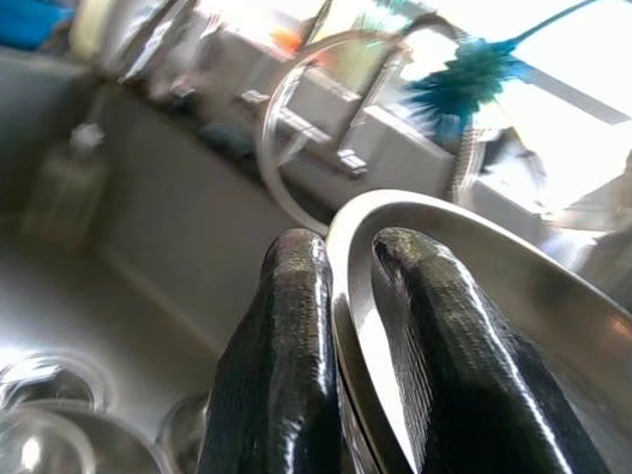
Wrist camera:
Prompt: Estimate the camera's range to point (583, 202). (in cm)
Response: 50.0 centimetres

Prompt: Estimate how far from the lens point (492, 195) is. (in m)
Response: 0.551 metres

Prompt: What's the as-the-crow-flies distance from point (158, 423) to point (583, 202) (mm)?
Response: 497 millimetres

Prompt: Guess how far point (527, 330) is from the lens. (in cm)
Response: 21.0 centimetres

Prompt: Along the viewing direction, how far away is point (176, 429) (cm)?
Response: 49.6 centimetres

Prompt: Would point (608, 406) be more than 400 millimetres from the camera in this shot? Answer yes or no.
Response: no

